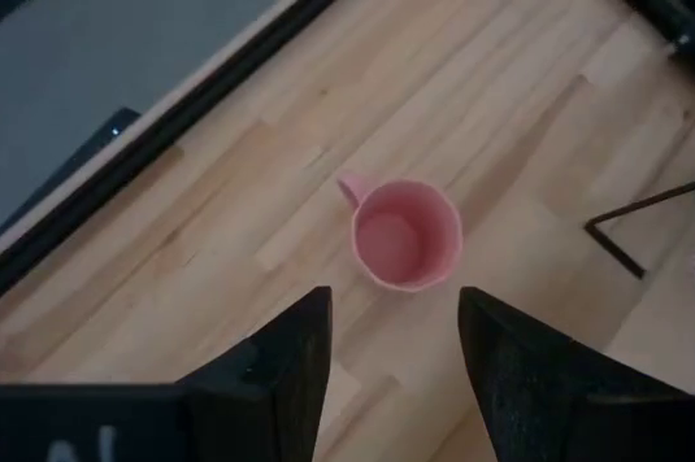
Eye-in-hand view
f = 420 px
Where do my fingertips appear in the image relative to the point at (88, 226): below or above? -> In the image, the fingertips are below the point at (88, 226).
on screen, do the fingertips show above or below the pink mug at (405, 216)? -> In the photo, the fingertips are below the pink mug at (405, 216).
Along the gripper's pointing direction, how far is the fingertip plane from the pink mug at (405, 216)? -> 12 inches more.
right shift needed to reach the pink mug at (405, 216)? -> Yes
